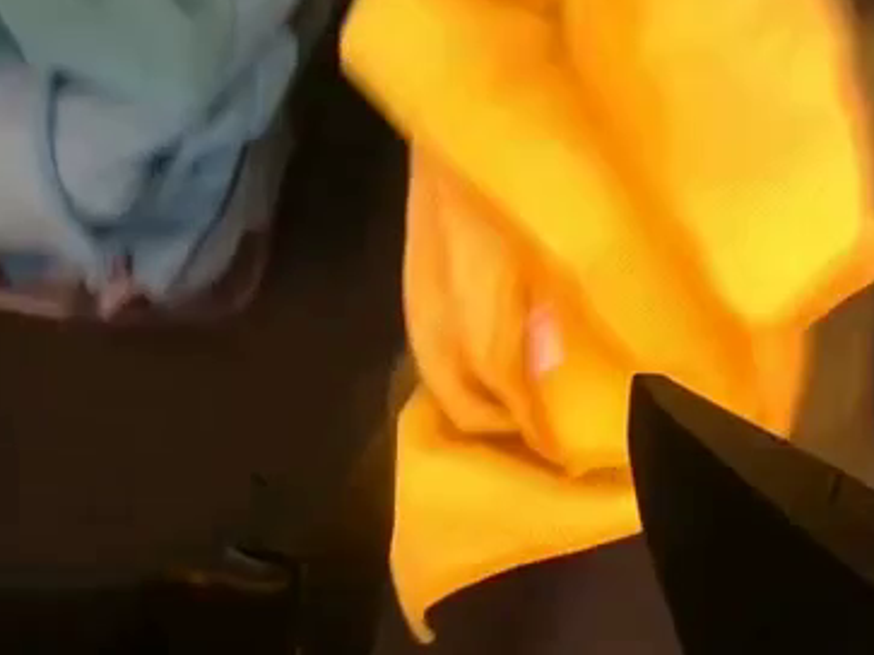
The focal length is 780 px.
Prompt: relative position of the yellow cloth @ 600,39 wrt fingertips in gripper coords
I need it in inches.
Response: Go 1.5in to the right, 1.5in up and 5.9in forward.

